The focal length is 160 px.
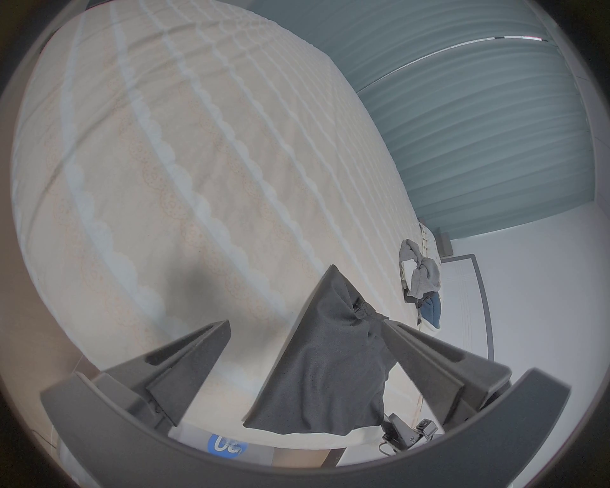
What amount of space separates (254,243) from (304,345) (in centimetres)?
11.7

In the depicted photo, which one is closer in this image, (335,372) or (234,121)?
(234,121)

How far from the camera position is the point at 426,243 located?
1.078 metres

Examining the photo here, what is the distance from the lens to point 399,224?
2.036 ft

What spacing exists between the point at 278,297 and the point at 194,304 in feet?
0.260

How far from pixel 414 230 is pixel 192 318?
3.767 ft

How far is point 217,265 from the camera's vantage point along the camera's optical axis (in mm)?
125

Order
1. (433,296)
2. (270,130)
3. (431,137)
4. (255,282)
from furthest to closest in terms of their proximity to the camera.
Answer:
(431,137), (433,296), (270,130), (255,282)

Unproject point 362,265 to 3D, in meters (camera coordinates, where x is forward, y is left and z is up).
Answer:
(0.301, -0.110, -0.040)

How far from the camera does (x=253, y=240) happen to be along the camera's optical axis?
154mm

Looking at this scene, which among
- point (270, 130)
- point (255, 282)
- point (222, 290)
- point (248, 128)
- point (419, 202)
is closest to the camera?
point (222, 290)

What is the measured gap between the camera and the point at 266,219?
0.170m

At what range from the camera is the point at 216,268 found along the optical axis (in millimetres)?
124

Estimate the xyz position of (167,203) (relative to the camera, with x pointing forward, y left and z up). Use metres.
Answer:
(0.103, 0.105, 0.032)

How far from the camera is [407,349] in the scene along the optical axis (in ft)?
0.207

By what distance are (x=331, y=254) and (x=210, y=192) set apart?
0.571ft

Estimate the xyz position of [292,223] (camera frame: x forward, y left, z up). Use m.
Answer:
(0.196, 0.013, 0.025)

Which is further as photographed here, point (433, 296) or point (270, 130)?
point (433, 296)

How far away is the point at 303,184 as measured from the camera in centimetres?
22.3

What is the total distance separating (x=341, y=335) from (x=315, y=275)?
0.086 m

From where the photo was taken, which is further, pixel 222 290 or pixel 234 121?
pixel 234 121

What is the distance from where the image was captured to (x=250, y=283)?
0.469 ft

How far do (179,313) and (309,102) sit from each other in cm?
43.2
